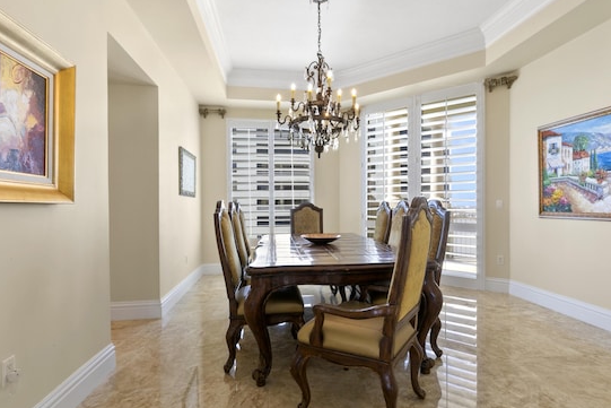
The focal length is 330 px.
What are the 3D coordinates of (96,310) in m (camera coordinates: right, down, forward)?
(-1.36, 0.69, 2.20)

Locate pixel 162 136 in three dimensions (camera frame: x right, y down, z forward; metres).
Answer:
(-1.50, -0.71, 3.57)

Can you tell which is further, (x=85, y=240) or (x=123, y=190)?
(x=123, y=190)

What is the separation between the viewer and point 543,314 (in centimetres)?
339

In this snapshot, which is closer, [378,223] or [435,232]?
[435,232]

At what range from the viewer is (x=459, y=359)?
2378mm

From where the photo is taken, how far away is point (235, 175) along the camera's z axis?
5639 millimetres

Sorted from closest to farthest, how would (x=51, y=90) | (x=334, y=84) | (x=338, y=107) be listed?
(x=51, y=90) < (x=338, y=107) < (x=334, y=84)

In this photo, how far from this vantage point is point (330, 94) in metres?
3.01

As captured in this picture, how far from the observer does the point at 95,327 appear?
218cm

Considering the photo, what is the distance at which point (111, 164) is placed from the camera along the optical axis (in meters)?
3.35

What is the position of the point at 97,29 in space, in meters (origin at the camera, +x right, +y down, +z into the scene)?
(-1.36, -1.14, 2.25)

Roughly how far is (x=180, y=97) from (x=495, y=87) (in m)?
4.03

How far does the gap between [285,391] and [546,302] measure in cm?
324

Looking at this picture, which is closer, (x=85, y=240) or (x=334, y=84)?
(x=85, y=240)

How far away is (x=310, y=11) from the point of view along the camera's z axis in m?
3.55

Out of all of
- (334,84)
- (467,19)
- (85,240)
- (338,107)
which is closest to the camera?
(85,240)

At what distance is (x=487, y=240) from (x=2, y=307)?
470cm

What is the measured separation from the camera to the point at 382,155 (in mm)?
5203

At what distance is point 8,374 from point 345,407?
1590mm

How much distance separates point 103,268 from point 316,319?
157 cm

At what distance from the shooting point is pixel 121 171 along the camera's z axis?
11.1 ft

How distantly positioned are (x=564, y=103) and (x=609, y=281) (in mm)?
1837
